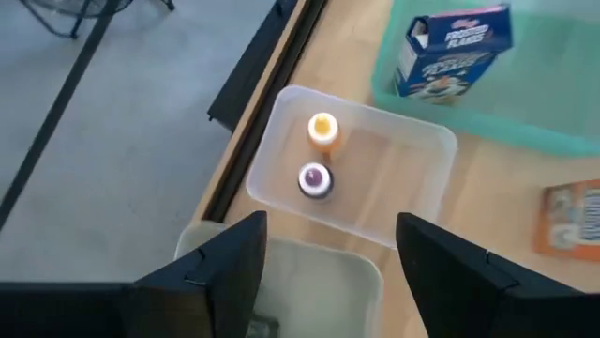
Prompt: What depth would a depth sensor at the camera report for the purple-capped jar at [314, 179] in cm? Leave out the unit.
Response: 26.4

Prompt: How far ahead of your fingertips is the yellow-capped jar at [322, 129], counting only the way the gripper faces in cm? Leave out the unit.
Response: 16.9

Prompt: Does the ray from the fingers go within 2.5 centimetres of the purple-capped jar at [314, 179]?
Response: No.

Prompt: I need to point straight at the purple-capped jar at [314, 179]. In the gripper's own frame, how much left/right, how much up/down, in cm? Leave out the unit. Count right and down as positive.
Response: -0.1, 4.1

